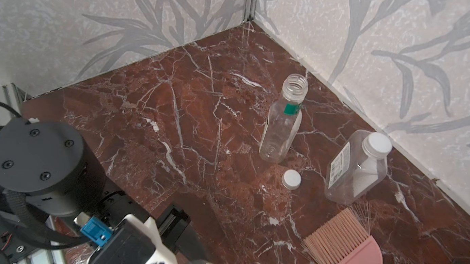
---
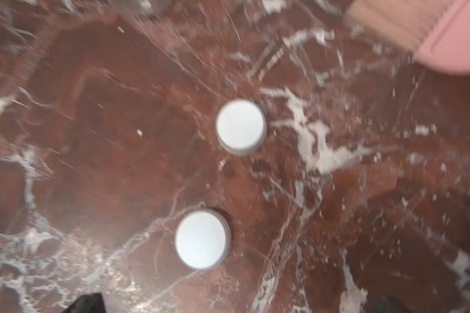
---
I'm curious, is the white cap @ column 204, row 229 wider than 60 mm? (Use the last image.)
No.

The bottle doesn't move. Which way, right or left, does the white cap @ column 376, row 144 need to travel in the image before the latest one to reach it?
left

